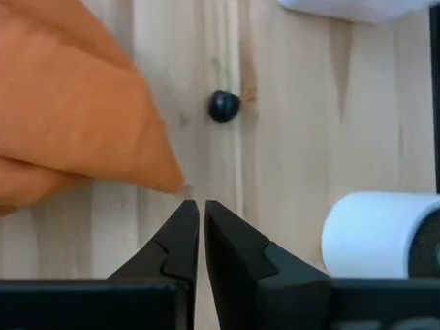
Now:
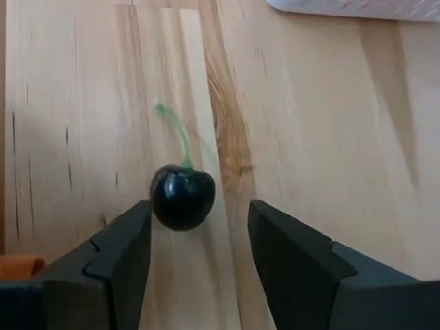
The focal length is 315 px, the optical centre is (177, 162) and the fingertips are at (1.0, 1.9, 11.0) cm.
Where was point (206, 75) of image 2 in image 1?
[238, 42]
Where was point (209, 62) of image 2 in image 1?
[241, 34]
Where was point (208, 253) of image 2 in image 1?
[231, 137]
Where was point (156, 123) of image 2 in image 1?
[210, 66]
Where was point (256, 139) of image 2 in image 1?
[260, 83]
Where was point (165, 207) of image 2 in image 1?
[216, 109]
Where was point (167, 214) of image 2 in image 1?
[214, 114]
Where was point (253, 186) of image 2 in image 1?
[255, 109]
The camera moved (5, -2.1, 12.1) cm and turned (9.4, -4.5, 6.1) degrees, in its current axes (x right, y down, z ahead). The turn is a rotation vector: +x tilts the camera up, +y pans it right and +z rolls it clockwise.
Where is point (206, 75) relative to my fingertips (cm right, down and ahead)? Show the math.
In image 1: (238, 42)
Lens distortion: small
Corrected for the turn = (238, 42) rotated by (-9.4, 4.5, -6.1) degrees = (250, 90)
Shift in x = 250 - 206 = 44 px
Pixels from centre = 250 - 177 = 73 px
Depth = (focal length * move right - pixels from centre * move ahead) / shift = (315 * 5 - 73 * 12.1) / 44 = (1575 - 883.3) / 44 = 691.7 / 44 = 15.7 cm
Right of the camera = (x - centre x) * depth / focal length = (206 - 177) * 15.7 / 315 = 1.4 cm
Down from the camera = (y - centre y) * depth / focal length = (75 - 162) * 15.7 / 315 = -4.3 cm
Offset = (right, down, depth) - fingertips = (1.4, -4.3, 15.7) - (1.0, 1.9, 11.0) = (0.4, -6.2, 4.7) cm
Would the fingertips close on that exact spot? no
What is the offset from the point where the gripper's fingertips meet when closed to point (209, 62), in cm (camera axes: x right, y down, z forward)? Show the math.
In image 1: (241, 34)
Lens distortion: small
Corrected for the turn = (241, 34) rotated by (-9.4, 4.5, -6.1) degrees = (252, 82)
Shift in x = 252 - 209 = 43 px
Pixels from centre = 252 - 177 = 75 px
Depth = (focal length * move right - pixels from centre * move ahead) / shift = (315 * 5 - 75 * 12.1) / 43 = (1575 - 907.5) / 43 = 667.5 / 43 = 15.5 cm
Right of the camera = (x - centre x) * depth / focal length = (209 - 177) * 15.5 / 315 = 1.6 cm
Down from the camera = (y - centre y) * depth / focal length = (62 - 162) * 15.5 / 315 = -4.9 cm
Offset = (right, down, depth) - fingertips = (1.6, -4.9, 15.5) - (1.0, 1.9, 11.0) = (0.6, -6.8, 4.5) cm
Would the fingertips close on that exact spot? no
